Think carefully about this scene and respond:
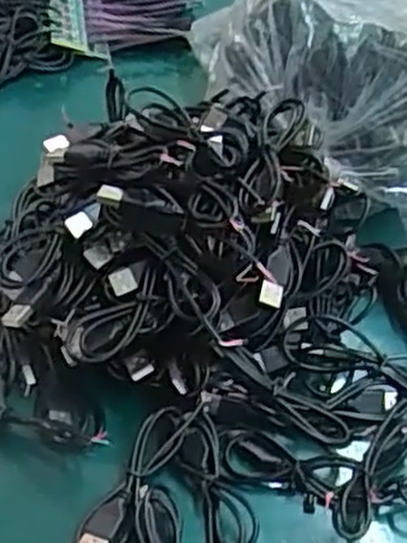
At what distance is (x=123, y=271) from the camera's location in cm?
41.2

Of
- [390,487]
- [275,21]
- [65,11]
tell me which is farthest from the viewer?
[65,11]

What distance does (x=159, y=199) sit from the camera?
1.296ft

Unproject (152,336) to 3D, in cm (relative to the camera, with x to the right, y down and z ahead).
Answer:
(-2.6, 3.4, 40.5)

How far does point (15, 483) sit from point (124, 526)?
0.233 ft

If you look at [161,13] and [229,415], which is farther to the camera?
[161,13]

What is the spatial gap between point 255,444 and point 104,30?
46.9cm

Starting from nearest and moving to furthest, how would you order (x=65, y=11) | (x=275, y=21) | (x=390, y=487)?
(x=390, y=487)
(x=275, y=21)
(x=65, y=11)

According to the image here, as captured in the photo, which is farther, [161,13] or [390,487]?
[161,13]

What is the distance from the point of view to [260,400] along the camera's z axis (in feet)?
1.307

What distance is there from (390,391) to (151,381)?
0.128 m

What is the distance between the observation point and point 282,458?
1.265ft

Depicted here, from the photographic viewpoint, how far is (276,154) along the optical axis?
41.5cm

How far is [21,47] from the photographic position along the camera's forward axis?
68.9 cm

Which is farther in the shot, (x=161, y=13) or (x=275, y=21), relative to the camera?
(x=161, y=13)

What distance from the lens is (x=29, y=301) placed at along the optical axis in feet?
1.347

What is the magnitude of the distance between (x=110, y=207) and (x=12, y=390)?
11.1cm

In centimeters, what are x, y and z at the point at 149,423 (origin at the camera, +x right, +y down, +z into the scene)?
(-2.7, 7.6, 38.6)

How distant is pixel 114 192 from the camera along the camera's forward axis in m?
0.398

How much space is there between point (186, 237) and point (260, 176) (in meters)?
0.052

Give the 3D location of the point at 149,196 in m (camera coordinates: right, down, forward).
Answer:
(-0.027, -0.037, 0.397)

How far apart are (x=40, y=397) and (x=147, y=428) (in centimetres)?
6.2

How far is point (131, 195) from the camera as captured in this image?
39.9 centimetres
